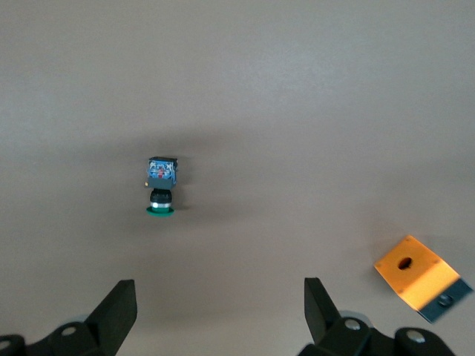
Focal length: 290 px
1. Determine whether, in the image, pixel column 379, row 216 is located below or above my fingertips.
above
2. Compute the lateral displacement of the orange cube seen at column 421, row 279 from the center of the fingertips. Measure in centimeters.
right 24.3 cm
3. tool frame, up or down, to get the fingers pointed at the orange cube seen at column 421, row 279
down
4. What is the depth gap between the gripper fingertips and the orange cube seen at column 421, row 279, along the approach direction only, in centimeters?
18.5 cm
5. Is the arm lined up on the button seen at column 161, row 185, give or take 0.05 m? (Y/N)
N
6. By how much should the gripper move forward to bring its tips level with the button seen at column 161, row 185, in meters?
0.222 m
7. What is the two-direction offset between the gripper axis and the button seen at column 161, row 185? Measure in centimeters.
left 9.0 cm / up 2.7 cm
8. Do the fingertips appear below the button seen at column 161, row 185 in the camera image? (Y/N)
Y
